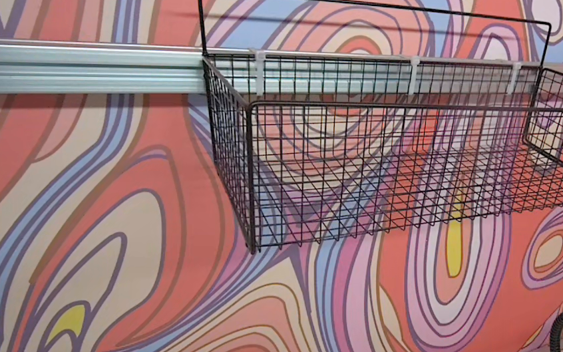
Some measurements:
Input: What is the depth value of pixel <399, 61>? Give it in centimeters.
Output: 42.7 centimeters
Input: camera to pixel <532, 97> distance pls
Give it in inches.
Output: 19.3 inches
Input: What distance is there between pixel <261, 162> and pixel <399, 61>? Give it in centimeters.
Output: 16.4 centimeters
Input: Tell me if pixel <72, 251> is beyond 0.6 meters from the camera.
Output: no
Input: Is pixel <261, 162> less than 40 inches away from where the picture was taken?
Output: yes
